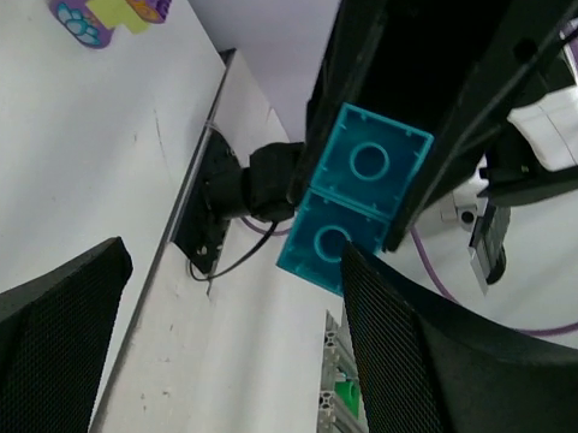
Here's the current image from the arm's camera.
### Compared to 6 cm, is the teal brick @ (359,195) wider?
no

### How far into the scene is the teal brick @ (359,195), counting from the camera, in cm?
16.2 cm

